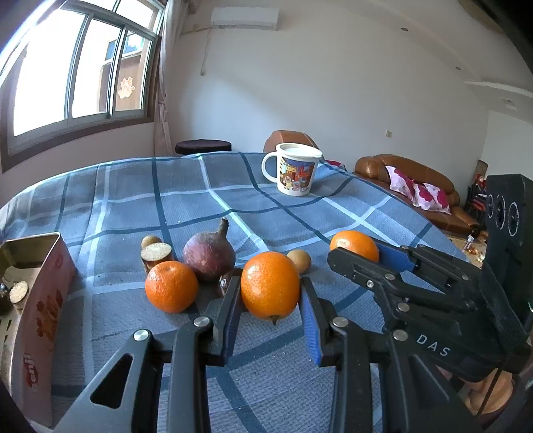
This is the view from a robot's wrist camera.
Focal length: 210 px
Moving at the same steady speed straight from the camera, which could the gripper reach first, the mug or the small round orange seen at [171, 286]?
the small round orange
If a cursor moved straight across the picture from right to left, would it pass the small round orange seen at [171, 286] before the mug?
no
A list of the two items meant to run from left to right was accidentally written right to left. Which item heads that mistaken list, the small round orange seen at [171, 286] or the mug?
the mug
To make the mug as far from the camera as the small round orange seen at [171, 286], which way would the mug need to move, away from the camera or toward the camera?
toward the camera
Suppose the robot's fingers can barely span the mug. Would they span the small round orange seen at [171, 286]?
yes
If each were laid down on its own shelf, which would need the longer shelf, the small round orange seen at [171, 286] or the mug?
the mug
